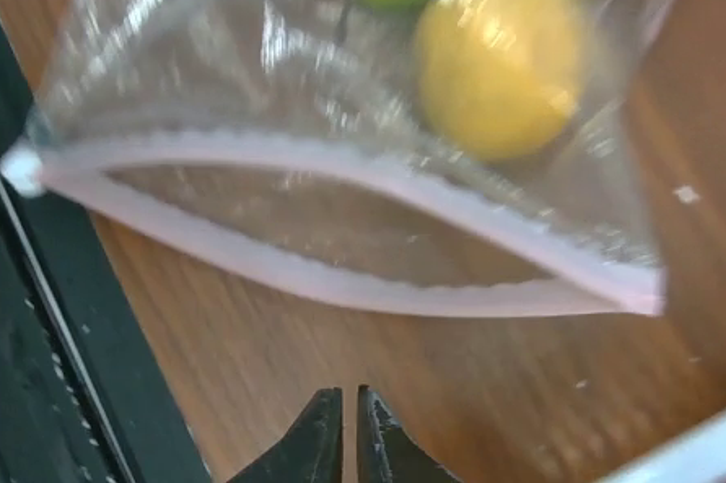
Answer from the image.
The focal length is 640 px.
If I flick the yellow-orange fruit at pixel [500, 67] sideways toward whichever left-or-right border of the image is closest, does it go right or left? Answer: Right
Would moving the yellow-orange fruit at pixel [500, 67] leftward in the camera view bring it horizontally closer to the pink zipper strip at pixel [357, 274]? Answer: Yes
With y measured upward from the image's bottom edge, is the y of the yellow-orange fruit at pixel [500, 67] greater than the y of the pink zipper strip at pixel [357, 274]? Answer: Yes
